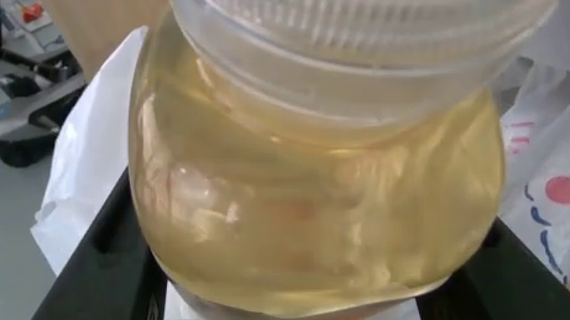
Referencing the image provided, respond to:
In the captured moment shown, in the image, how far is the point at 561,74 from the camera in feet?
0.827

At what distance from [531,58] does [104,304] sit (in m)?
0.287

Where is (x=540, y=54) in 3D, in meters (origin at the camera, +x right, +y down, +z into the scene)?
(0.156, -0.065, 0.264)

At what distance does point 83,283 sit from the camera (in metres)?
0.071

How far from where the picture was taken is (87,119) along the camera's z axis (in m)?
0.199

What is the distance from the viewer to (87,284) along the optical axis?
0.071 m

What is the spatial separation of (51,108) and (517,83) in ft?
5.170

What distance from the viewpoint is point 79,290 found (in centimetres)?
7.0

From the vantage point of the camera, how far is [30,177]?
151.0 cm

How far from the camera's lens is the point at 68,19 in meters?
0.467

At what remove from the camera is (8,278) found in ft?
3.897

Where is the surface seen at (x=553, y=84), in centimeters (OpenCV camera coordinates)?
(15.5, -4.4, 25.0)

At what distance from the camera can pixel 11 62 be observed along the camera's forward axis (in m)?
1.494

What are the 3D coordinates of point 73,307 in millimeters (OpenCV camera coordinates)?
(-36, 25, 67)
